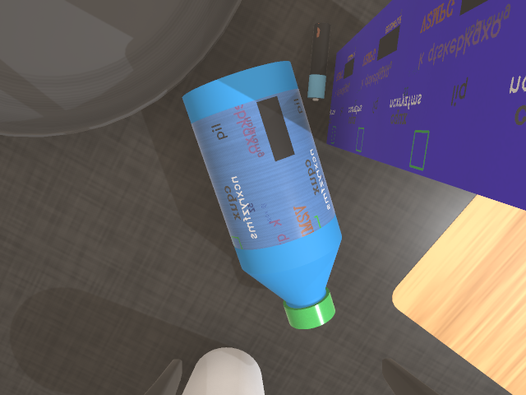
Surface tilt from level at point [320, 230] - 37°
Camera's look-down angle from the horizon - 79°
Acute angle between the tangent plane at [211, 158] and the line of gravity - 38°
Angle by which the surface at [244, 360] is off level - 84°
